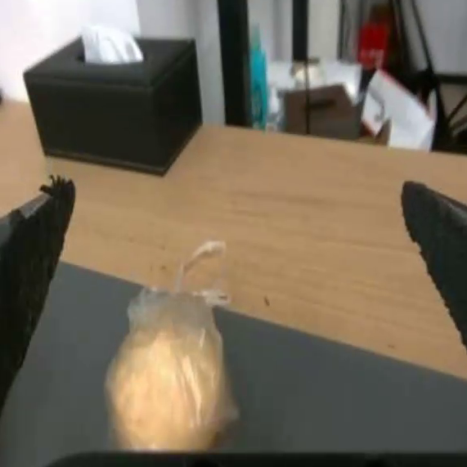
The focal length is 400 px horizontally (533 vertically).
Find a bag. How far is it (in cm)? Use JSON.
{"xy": [168, 374], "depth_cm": 23.5}
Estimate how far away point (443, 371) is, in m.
0.271
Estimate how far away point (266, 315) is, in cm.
32.3
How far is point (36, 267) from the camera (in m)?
0.099
